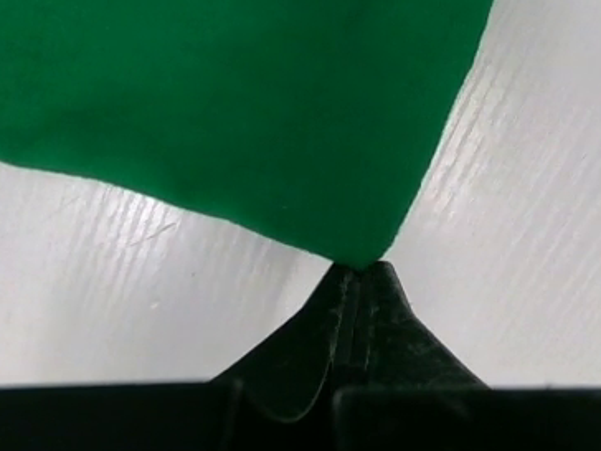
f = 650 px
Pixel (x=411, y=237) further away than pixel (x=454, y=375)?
Yes.

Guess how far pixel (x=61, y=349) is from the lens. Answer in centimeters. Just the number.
20.8

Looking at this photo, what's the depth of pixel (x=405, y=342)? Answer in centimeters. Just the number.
9.2

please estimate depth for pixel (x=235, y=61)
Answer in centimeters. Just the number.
16.3

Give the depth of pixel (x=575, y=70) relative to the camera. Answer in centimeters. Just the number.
16.8

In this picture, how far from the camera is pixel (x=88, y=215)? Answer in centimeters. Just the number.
18.7

